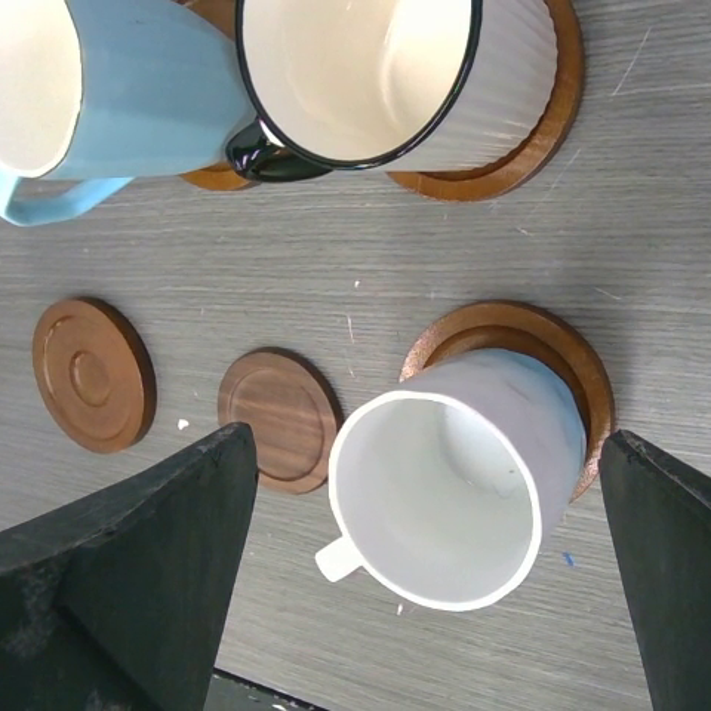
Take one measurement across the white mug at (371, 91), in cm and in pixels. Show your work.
Physical span ≈ 11.7 cm
Endpoints: (248, 91), (551, 91)
Span in pixels = 551 − 248 = 303 px
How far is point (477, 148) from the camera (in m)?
0.243
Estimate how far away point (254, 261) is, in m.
0.366
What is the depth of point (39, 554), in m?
0.074
